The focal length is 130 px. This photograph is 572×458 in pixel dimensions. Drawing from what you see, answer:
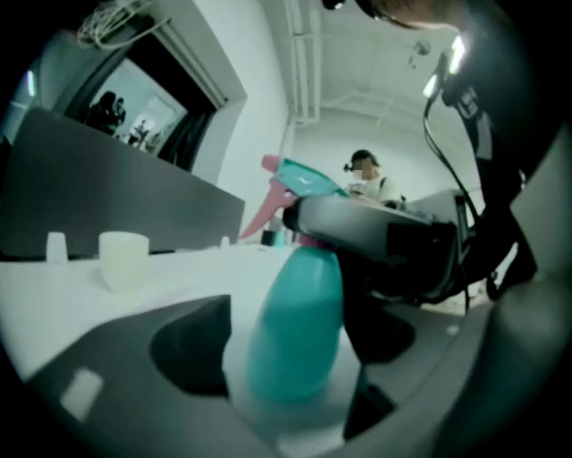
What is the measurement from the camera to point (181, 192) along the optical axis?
0.32 meters

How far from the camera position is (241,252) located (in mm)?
582

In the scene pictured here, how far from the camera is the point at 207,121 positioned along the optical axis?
69.7cm

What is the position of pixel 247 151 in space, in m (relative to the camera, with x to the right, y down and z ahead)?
(-0.305, -0.593, 0.919)

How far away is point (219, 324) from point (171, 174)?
394 millimetres

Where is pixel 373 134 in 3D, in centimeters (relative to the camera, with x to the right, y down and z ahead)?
(154.6, -171.4, 188.8)

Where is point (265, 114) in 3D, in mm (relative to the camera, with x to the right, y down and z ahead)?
(-201, -1081, 1036)

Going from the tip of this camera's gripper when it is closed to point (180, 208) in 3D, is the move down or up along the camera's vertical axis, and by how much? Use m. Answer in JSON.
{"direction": "up", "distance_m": 0.114}

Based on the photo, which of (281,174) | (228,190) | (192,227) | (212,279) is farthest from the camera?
(228,190)

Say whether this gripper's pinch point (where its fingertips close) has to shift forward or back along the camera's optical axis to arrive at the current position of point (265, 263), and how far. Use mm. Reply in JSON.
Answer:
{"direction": "forward", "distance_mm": 381}

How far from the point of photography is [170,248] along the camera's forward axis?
0.32 m

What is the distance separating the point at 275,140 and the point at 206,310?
183.6 centimetres

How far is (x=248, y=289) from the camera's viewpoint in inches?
10.17

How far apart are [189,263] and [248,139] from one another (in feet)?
3.18

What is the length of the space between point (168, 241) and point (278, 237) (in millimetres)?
775

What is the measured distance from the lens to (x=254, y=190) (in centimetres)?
122.3

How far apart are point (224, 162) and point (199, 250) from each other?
0.54 meters

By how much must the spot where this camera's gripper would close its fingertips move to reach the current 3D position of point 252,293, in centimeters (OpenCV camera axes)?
(-7.6, 7.3, 13.6)

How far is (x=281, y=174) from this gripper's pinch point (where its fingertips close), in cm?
10.2

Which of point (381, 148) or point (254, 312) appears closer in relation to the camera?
point (254, 312)

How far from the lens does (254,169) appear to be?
1.11 meters

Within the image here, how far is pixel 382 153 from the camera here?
6.099 feet

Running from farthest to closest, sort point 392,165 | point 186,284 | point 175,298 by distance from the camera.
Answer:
point 392,165 > point 186,284 > point 175,298

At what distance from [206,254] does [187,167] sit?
25.66 inches

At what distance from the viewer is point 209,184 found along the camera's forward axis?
1.379ft

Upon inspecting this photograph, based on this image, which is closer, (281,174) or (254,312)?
(281,174)

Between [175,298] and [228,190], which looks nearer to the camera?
[175,298]
